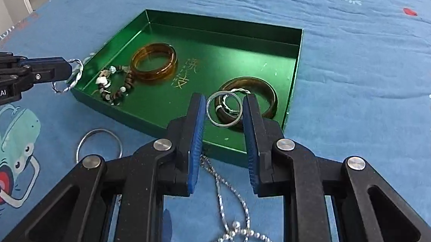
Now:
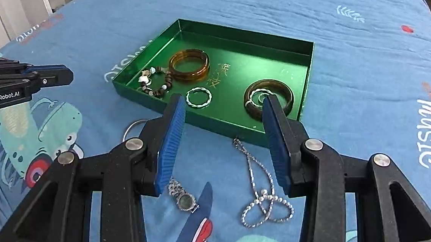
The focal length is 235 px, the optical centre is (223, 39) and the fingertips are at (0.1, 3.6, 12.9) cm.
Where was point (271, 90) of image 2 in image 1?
[250, 89]
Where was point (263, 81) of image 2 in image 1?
[240, 79]
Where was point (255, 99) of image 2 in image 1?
[229, 103]
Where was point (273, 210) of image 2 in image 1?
out of view
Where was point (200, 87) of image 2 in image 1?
[165, 88]
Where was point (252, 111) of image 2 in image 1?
[224, 118]
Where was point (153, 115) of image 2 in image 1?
[110, 122]
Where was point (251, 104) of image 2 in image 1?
[223, 110]
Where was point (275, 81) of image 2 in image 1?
[254, 79]
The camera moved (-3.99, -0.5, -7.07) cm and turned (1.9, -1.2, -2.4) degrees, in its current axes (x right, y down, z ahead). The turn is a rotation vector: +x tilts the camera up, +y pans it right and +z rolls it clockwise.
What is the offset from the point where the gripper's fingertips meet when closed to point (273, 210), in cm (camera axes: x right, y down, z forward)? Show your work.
Same point in image 1: out of view, so can't triangulate
Depth by eye ≈ 21.1 cm
Right of the camera ≈ 5.7 cm
Down from the camera ≈ 19.6 cm
Offset = (right, down, depth) − fingertips = (5.7, 19.6, 21.1) − (0.1, 3.6, 12.9) = (5.6, 16.0, 8.2) cm
Between the fingers? no
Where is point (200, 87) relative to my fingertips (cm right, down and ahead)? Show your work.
Same point in image 1: (165, 88)
Lens distortion: too large to triangulate
Depth by eye ≈ 38.5 cm
Right of the camera = (x − centre x) × depth ÷ focal length = (200 − 223) × 38.5 ÷ 235 = -3.8 cm
Down from the camera = (y − centre y) × depth ÷ focal length = (87 − 39) × 38.5 ÷ 235 = 7.9 cm
Offset = (right, down, depth) − fingertips = (-3.8, 7.9, 38.5) − (0.1, 3.6, 12.9) = (-3.9, 4.3, 25.6) cm
Between the fingers? no
